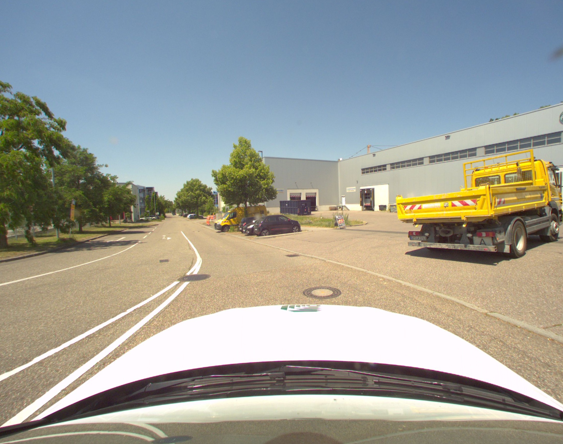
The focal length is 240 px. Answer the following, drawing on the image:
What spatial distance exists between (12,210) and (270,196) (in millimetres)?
16983

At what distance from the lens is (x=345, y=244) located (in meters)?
11.1

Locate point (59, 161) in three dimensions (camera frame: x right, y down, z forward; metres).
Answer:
(-14.34, -3.90, 16.73)

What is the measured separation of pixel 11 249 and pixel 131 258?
8.92 m

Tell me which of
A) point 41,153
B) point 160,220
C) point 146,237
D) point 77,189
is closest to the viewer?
point 41,153

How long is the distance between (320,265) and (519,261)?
498 cm

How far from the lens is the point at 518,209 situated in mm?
5967

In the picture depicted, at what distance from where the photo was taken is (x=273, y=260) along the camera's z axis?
870 cm

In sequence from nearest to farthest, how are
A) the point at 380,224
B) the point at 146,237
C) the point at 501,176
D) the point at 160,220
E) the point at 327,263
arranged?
the point at 327,263, the point at 501,176, the point at 380,224, the point at 146,237, the point at 160,220

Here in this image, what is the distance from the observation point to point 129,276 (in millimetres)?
6909

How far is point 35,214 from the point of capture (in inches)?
567

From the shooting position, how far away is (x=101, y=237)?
22.7 meters

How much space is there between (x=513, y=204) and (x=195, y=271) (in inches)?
349

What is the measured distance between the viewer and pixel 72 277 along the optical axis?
7.04m

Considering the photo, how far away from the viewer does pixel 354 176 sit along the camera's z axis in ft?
166

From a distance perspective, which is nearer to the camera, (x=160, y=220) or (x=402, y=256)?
(x=402, y=256)

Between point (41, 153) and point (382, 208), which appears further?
point (382, 208)

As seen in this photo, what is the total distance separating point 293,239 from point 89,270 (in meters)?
9.69

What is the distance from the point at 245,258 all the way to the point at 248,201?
52.7 ft

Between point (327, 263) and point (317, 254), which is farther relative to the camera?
point (317, 254)

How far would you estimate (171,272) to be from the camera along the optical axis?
24.3ft

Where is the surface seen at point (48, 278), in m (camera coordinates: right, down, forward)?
(-6.14, 1.47, 6.99)

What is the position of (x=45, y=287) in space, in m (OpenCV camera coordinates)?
(-5.47, 1.48, 6.15)
